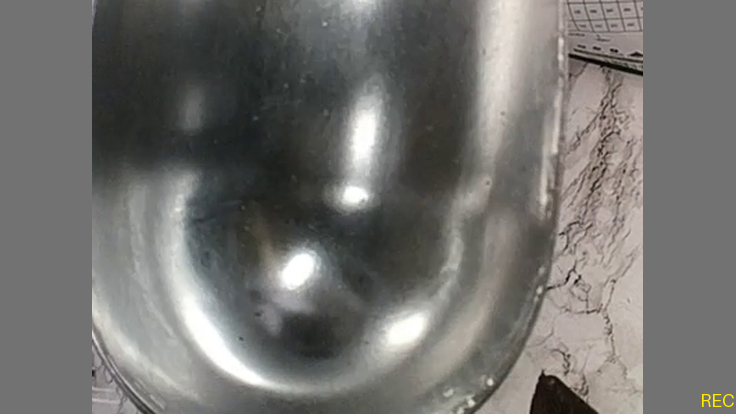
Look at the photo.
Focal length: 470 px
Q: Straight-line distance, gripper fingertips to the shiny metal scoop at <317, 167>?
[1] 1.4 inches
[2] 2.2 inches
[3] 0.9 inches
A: [2]
